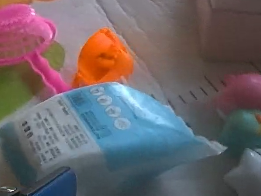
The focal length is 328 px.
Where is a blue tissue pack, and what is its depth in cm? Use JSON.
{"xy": [105, 133], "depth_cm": 16.5}
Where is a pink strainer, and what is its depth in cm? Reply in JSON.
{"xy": [14, 37], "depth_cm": 26.4}
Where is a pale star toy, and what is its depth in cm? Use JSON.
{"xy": [251, 177], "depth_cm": 18.4}
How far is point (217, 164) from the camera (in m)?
0.212
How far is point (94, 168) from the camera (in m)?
0.155
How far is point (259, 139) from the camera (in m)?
0.198
